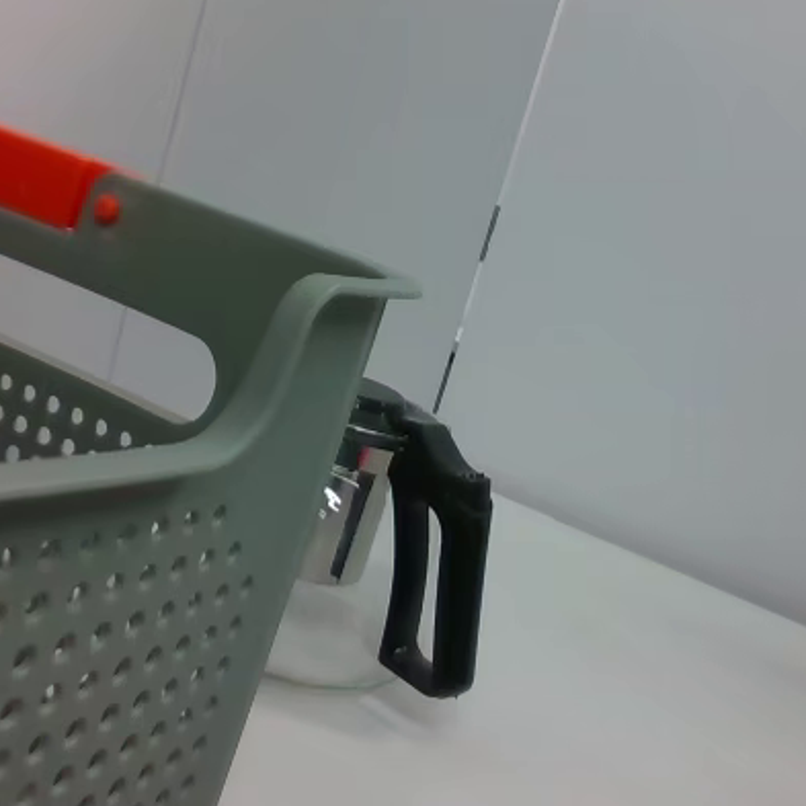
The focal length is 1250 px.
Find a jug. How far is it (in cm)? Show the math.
Location: (351, 620)
Edges: (365, 687), (448, 429)
Span in pixels = √((448 − 365)² + (687 − 429)²) = 271 px
Real span ≈ 11.9 cm
Depth = focal length × real span ÷ span in pixels = 1250 × 11.9 ÷ 271 = 54.9 cm
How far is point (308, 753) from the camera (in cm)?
47.1
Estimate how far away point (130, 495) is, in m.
0.228
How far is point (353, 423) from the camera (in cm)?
49.7
